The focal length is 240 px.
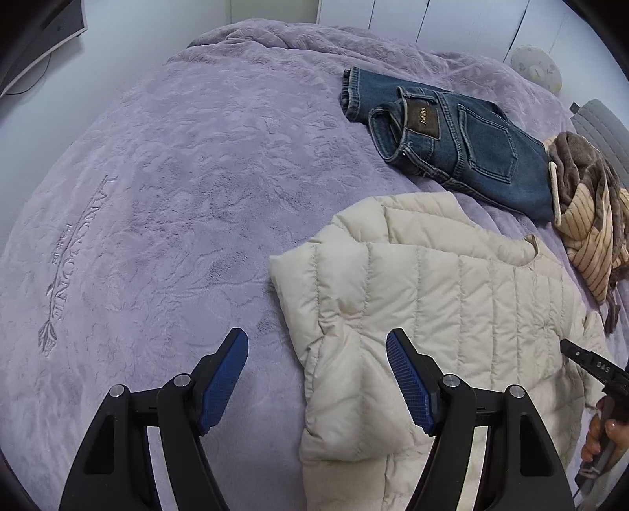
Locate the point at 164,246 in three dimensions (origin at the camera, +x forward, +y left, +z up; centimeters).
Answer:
(19.5, 14.3, 2.0)

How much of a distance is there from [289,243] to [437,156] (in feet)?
0.72

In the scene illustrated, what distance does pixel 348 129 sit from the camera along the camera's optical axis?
30.6cm

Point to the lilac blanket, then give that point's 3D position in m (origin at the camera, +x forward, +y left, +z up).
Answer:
(157, 220), at (0.205, 0.162, 0.049)

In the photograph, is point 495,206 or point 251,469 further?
point 495,206

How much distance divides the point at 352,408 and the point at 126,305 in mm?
208

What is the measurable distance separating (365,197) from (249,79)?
0.38 meters

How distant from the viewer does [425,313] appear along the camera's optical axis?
0.18m

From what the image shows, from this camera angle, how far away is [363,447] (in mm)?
125

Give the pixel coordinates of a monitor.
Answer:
(35,39)

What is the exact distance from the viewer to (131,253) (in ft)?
0.61

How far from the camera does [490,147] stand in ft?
0.93

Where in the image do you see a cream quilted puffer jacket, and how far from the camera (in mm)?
(444, 298), 184 mm

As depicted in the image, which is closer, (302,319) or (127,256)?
(302,319)

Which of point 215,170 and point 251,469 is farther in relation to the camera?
point 215,170

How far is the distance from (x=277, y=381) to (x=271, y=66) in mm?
593

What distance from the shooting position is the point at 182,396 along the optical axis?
0.06m

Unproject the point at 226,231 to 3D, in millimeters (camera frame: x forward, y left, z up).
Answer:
(210, 83, 33)

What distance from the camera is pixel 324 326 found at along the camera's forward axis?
0.16 metres

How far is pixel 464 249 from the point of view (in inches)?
7.79
